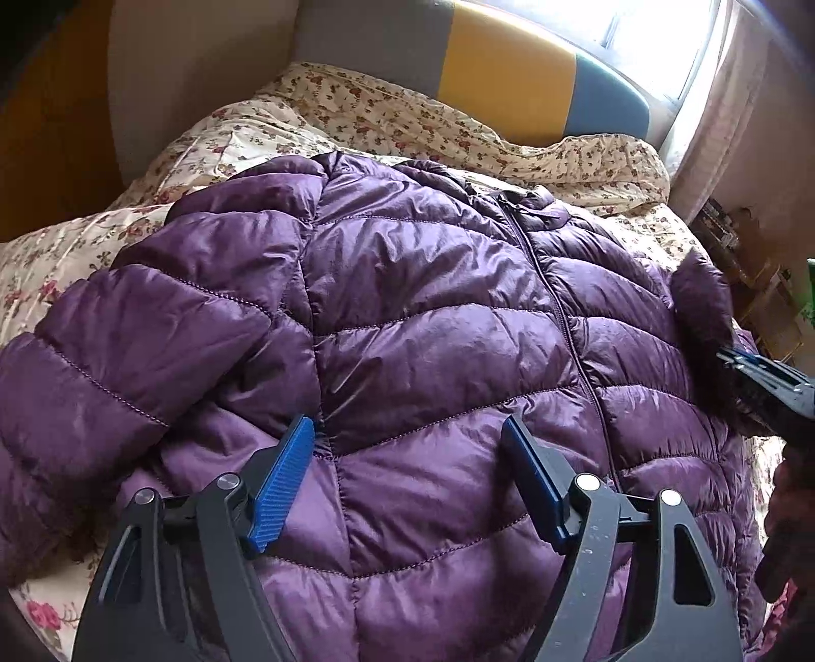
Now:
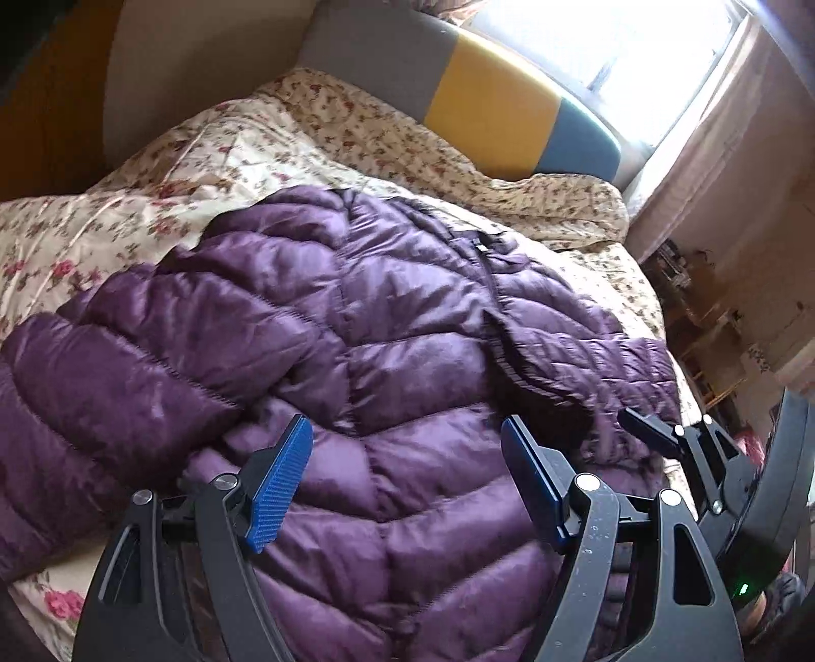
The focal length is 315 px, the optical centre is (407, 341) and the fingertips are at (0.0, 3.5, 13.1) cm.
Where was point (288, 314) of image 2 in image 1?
[224, 299]
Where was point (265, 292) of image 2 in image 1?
[198, 275]
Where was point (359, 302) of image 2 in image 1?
[330, 275]
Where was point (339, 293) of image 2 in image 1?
[300, 266]
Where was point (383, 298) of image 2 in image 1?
[369, 267]
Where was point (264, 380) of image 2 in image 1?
[185, 387]
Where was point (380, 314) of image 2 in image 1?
[363, 289]
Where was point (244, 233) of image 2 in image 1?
[192, 215]
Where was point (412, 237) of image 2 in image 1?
[414, 193]
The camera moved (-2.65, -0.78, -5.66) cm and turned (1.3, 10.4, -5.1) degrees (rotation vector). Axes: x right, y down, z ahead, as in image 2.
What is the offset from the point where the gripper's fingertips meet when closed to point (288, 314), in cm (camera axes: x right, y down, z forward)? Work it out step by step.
Match in image 1: (224, 299)
Lens distortion: too large to triangulate
Estimated depth: about 14.6 cm
Right of the camera: about -5.8 cm
Down from the camera: about -1.4 cm
Offset = (right, down, depth) - fingertips = (-5.8, -1.4, 14.6) - (0.0, 3.5, 13.1) = (-5.8, -4.9, 1.5) cm
If I closed now, would that point be between the fingertips? no
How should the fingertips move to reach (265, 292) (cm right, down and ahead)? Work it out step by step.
Match in image 1: (198, 275)
Lens distortion: too large to triangulate
Estimated depth: about 14.0 cm
Right of the camera: about -6.9 cm
Down from the camera: about -2.4 cm
Offset = (right, down, depth) - fingertips = (-6.9, -2.4, 14.0) - (0.0, 3.5, 13.1) = (-6.9, -5.9, 0.9) cm
If I closed now, would that point be between the fingertips? no
